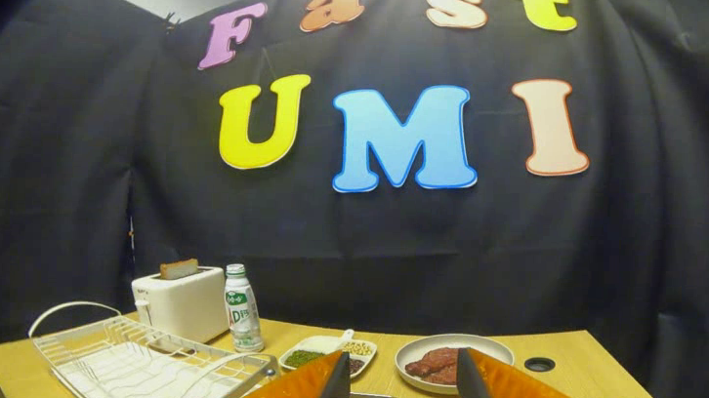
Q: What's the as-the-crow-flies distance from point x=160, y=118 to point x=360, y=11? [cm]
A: About 82.1 centimetres
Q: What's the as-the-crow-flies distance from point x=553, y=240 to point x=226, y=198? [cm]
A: About 88.2 centimetres
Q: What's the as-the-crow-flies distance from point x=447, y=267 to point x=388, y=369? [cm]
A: About 33.2 centimetres
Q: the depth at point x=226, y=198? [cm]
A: About 88.7 centimetres
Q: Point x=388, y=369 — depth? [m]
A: About 0.455 metres
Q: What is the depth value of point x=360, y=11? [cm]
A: About 87.1 centimetres
